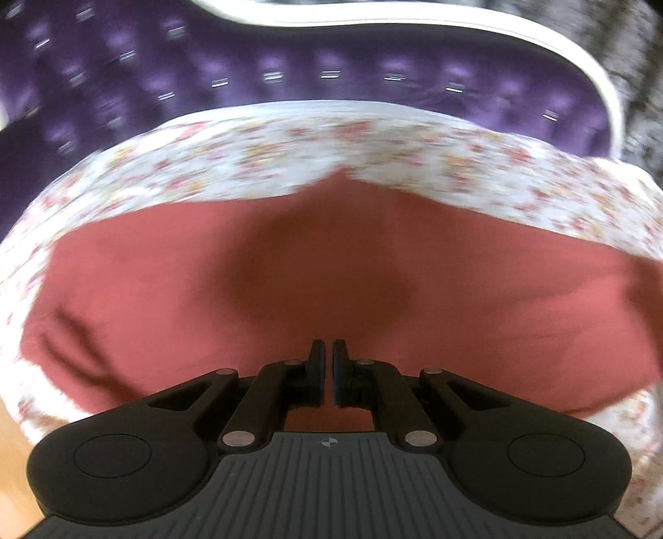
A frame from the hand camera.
Of the spot at column 551, row 237 and the spot at column 556, row 119, which has the smaller depth?
Answer:
the spot at column 551, row 237
Of the spot at column 314, row 194 and the spot at column 313, row 295, which has the smaller depth?
Answer:
the spot at column 313, row 295
Tell me the distance between the camera and the spot at column 298, row 299.
Answer:
0.221 meters
Quick one: depth of the spot at column 559, row 327?
Answer:
0.214 meters
Range to the spot at column 100, row 350?
Answer:
0.191 meters
